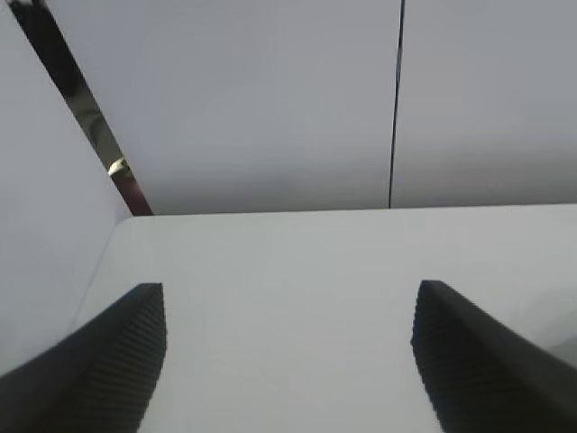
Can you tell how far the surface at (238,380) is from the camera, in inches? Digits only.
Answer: 20
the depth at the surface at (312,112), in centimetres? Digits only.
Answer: 62
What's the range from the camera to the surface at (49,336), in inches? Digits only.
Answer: 21
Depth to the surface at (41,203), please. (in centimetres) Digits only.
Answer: 54
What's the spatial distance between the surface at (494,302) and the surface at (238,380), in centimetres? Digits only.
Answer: 30
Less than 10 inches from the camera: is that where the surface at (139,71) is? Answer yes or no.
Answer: no
